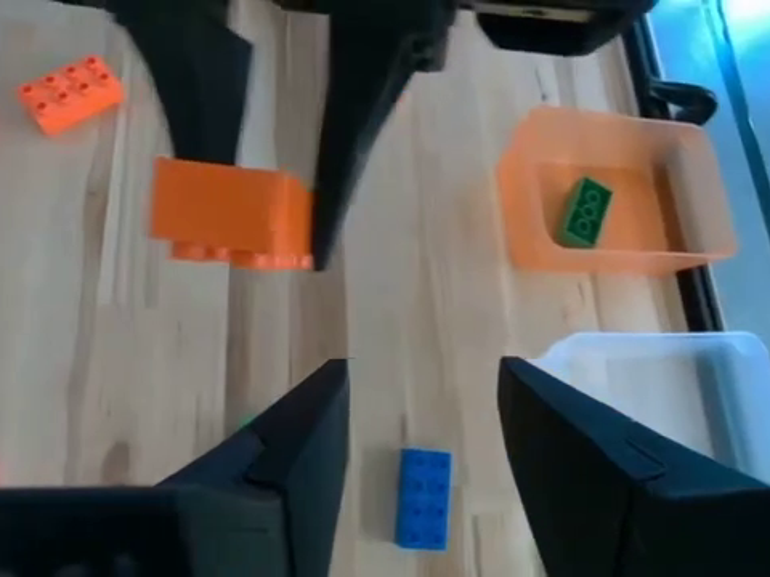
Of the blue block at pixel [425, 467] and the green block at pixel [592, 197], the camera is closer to the blue block.
